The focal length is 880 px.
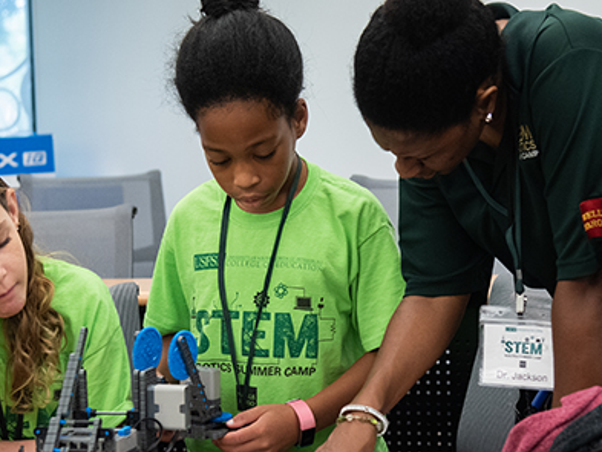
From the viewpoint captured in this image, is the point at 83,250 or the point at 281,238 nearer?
the point at 281,238

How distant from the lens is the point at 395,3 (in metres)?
1.12

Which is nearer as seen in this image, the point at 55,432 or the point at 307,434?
the point at 55,432

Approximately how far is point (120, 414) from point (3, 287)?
0.34 meters

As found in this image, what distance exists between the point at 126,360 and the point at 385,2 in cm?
73

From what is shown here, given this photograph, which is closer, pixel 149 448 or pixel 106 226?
pixel 149 448

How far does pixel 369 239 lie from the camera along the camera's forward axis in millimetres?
1519

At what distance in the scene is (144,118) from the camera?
20.3ft

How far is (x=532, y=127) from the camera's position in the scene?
1.15 metres

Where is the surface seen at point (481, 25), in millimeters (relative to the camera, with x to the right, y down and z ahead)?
(231, -256, 1128)

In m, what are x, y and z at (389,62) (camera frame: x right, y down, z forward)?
(0.11, -0.21, 1.12)

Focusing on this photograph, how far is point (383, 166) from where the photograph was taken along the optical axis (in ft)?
17.9

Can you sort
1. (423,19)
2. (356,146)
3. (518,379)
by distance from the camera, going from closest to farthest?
1. (423,19)
2. (518,379)
3. (356,146)

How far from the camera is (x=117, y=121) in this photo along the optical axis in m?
6.28

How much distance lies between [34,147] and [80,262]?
3233 mm

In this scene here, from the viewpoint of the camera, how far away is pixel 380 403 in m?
1.30

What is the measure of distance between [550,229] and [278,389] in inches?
21.2

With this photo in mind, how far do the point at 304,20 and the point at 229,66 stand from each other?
4.34m

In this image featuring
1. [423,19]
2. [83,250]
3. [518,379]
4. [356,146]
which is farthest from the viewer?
[356,146]

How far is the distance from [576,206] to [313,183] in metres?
0.58

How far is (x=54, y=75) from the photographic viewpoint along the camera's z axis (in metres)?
6.56

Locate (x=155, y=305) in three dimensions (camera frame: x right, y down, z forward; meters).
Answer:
(-0.26, 0.15, 1.61)

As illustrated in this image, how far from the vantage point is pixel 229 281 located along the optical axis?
151 cm
